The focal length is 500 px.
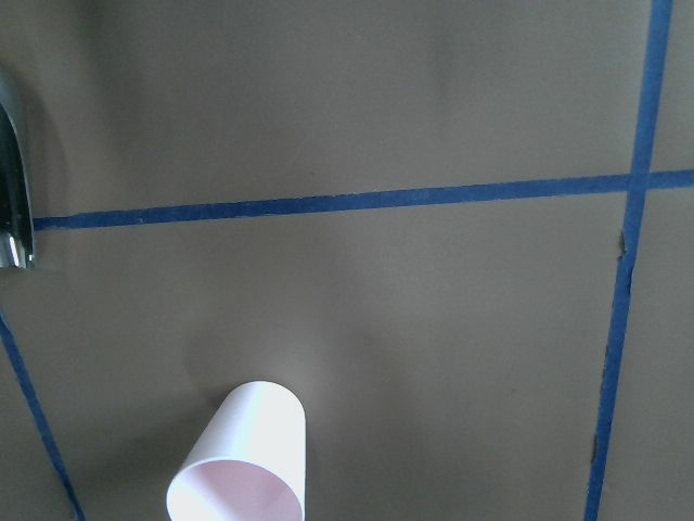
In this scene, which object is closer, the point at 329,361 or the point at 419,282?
the point at 419,282

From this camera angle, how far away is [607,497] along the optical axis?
36.8cm

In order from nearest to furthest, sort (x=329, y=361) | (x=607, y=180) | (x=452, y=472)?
(x=607, y=180)
(x=329, y=361)
(x=452, y=472)

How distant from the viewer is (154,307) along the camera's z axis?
1.063 ft

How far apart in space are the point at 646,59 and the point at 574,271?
0.120 meters

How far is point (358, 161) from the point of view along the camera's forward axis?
0.281 m

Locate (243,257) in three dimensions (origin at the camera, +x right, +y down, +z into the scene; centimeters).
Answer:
(-6.4, -0.1, 30.7)

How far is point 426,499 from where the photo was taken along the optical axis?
14.85 inches

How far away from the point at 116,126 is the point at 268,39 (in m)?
0.098

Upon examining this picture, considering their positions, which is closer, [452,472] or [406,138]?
[406,138]

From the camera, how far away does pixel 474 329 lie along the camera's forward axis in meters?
0.319

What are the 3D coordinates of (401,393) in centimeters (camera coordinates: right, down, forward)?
(3.6, 9.1, 34.0)

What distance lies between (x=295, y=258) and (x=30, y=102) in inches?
6.64

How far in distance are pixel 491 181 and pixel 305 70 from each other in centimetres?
11.9

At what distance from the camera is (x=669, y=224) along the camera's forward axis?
286mm

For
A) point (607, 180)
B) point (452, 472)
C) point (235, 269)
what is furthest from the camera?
point (452, 472)

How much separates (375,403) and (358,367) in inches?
1.23

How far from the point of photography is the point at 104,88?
27.0cm

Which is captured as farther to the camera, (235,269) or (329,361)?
(329,361)

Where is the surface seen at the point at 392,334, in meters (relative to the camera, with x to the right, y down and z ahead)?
(0.028, 0.049, 0.323)

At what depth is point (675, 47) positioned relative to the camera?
0.251m

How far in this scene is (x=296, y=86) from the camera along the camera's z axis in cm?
26.7

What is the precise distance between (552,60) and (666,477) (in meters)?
0.304
